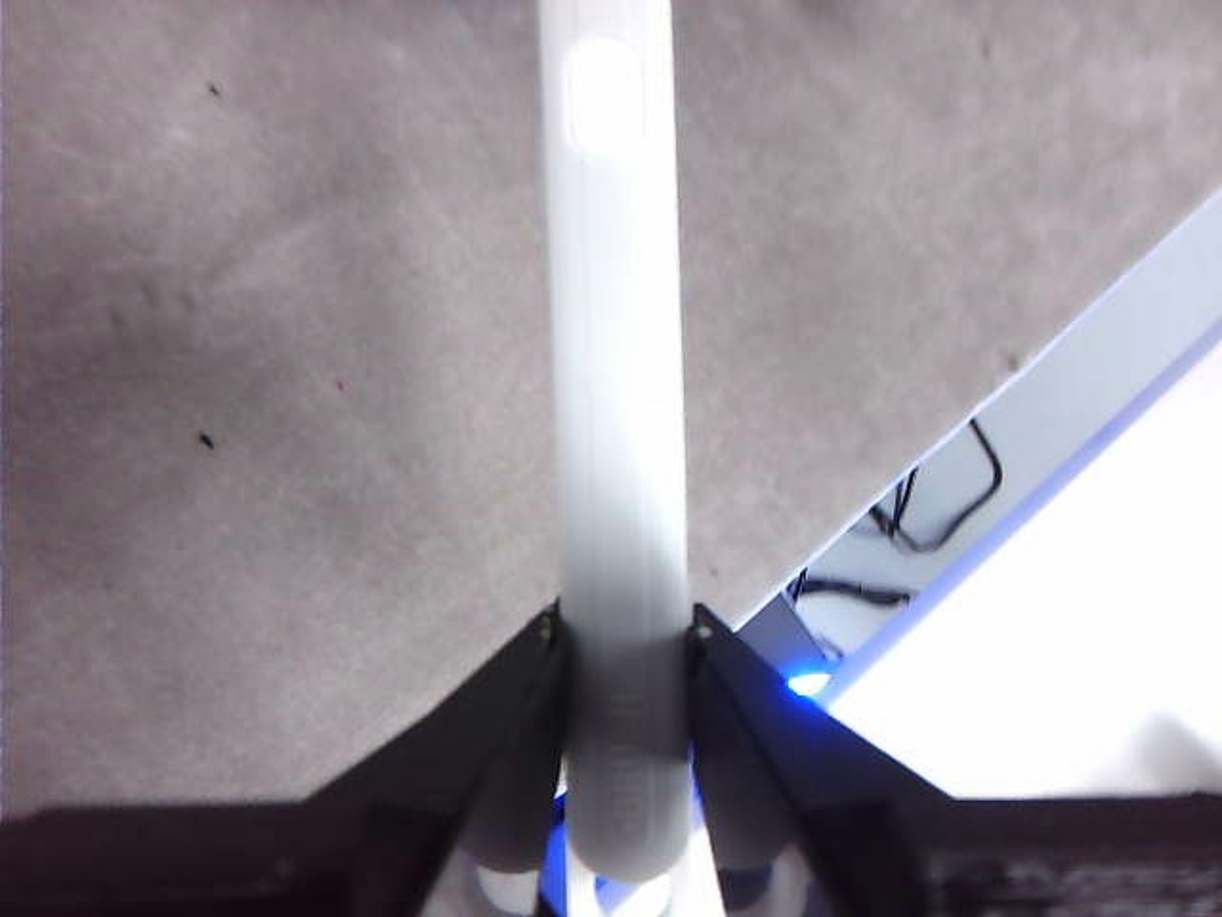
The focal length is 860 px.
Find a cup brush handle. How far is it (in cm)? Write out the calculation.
Location: (615, 383)
Edges: (557, 460), (685, 455)
Size in pixels = √((685 − 557)² + (460 − 455)²) = 128 px
Actual size ≈ 1.7 cm
Distance = focal length × actual size ÷ size in pixels = 860 × 1.7 ÷ 128 = 11.4 cm
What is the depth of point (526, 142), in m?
0.327
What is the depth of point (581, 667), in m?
0.116
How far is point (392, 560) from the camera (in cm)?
27.5
